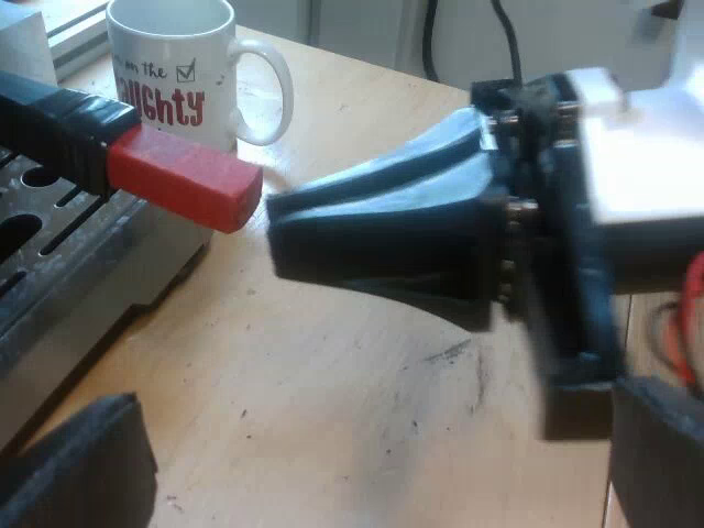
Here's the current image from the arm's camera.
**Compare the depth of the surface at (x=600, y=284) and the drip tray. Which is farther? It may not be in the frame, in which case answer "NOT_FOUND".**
drip tray

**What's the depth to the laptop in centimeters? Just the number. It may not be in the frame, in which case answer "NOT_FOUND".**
NOT_FOUND

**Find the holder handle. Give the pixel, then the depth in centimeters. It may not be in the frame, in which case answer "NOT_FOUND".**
(x=50, y=116), 22.5 centimeters

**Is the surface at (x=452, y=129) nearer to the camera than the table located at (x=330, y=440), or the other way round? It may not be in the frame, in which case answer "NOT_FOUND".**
surface at (x=452, y=129)

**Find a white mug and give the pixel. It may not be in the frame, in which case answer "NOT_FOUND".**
(x=176, y=66)

